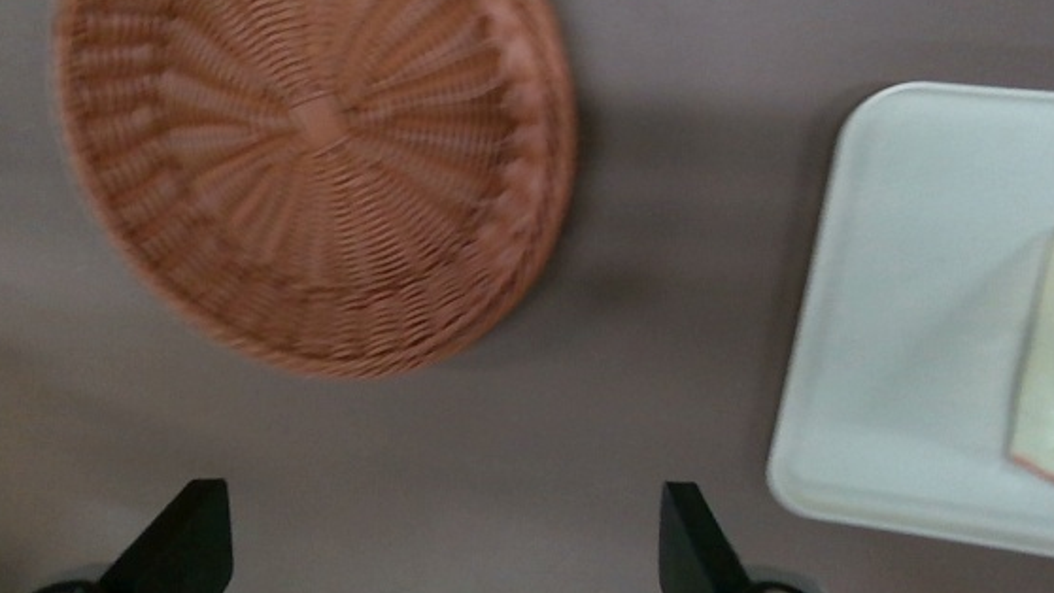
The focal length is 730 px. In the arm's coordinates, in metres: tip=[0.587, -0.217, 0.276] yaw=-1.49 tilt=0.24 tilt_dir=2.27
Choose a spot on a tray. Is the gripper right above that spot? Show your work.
Tray: at (915, 323)
Going straight down, the gripper lands at: (575, 205)
Gap right in the picture ≈ 0.192 m
Gap up in the picture ≈ -0.061 m
Picture right, in the arm's axes = (cos(yaw), sin(yaw)) = (cos(-1.49), sin(-1.49)) = (0.081, -0.997)
Picture up, in the arm's axes = (-sin(yaw), cos(yaw)) = (0.997, 0.081)
Move = gap right × picture right + gap up × picture up = 0.192 × (0.081, -0.997) + (-0.061) × (0.997, 0.081) = (-0.045, -0.196) m
Target = tip + move = (0.587, -0.217) + (-0.045, -0.196) = (0.542, -0.413) m
Length of the move = √((-0.045)² + (-0.196)²) = 0.201 m
Lined up (within 0.02 m)? 0.201 ≥ 0.02, so no
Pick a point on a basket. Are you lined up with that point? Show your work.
Basket: at (314, 95)
Going straight down, the gripper lands at: (575, 205)
Gap right in the picture ≈ -0.152 m
Gap up in the picture ≈ 0.063 m
Picture right, in the arm's axes = (cos(yaw), sin(yaw)) = (cos(-1.49), sin(-1.49)) = (0.081, -0.997)
Picture up, in the arm's axes = (-sin(yaw), cos(yaw)) = (0.997, 0.081)
Move = gap right × picture right + gap up × picture up = -0.152 × (0.081, -0.997) + 0.063 × (0.997, 0.081) = (0.050, 0.157) m
Target = tip + move = (0.587, -0.217) + (0.050, 0.157) = (0.637, -0.060) m
Length of the move = √(0.050² + 0.157²) = 0.165 m
Lined up (within 0.02 m)? 0.165 ≥ 0.02, so no
